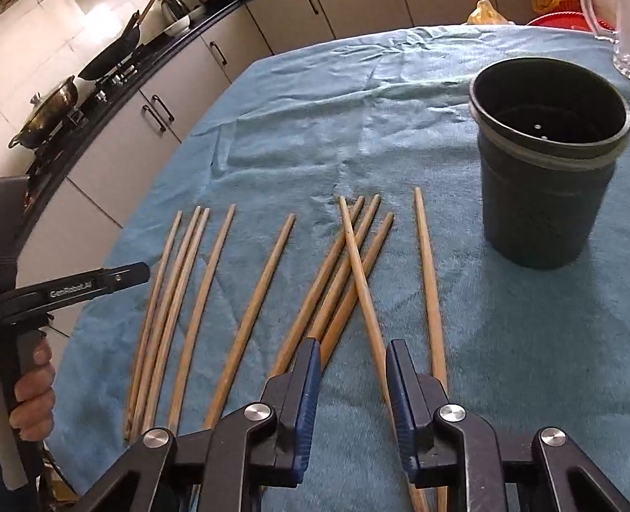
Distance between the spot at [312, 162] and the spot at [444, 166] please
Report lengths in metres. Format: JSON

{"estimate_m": 0.122}

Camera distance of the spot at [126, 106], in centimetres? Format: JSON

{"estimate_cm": 90.8}

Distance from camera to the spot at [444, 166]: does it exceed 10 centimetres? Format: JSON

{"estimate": true}

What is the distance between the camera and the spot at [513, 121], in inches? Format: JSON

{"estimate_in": 6.2}

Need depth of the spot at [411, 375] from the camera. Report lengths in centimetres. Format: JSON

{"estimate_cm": 9.2}

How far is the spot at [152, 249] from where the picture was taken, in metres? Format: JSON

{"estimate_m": 0.342}

